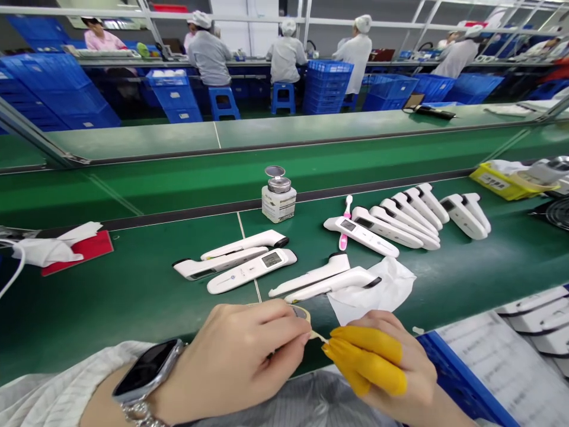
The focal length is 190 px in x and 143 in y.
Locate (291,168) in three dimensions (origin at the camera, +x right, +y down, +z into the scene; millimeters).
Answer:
(22, -179, 562)

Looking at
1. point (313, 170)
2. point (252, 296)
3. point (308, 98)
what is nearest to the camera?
point (252, 296)

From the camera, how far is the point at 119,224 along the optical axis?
1.268 ft

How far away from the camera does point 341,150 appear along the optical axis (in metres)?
0.61

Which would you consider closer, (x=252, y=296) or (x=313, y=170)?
(x=252, y=296)

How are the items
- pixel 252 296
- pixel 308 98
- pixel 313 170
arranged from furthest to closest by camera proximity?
pixel 308 98, pixel 313 170, pixel 252 296

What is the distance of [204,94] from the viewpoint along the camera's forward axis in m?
2.68

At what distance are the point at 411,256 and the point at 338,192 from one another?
0.23 m

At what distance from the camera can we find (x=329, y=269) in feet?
0.96

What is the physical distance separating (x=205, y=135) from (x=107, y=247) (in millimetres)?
632

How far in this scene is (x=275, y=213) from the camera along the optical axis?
360 millimetres

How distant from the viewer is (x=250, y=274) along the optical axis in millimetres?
291

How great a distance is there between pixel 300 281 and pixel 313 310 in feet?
0.20

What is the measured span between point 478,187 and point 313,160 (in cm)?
47.2

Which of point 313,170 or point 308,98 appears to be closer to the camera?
point 313,170

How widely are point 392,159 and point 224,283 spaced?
676 mm

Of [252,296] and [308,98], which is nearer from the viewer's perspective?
[252,296]

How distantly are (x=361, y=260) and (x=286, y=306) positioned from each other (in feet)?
0.73

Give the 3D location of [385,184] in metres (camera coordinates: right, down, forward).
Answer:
(0.262, -0.101, 0.486)

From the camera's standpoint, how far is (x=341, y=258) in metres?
0.31

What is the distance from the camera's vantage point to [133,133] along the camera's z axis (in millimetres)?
721

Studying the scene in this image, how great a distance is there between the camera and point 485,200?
491mm

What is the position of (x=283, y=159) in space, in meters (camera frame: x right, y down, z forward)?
(-0.003, -0.222, 0.576)
